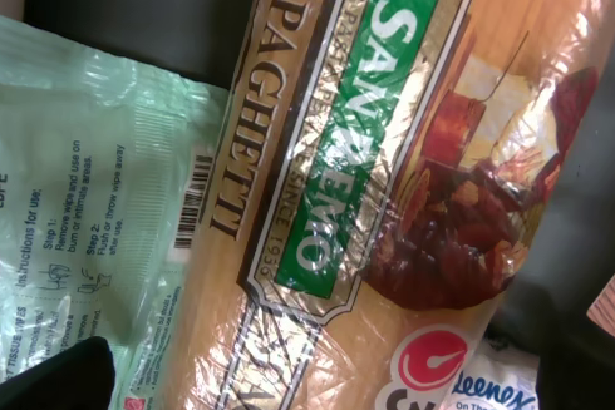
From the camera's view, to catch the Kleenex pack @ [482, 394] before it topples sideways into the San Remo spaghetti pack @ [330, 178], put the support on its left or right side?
left
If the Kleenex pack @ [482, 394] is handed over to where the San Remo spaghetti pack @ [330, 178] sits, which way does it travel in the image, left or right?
left
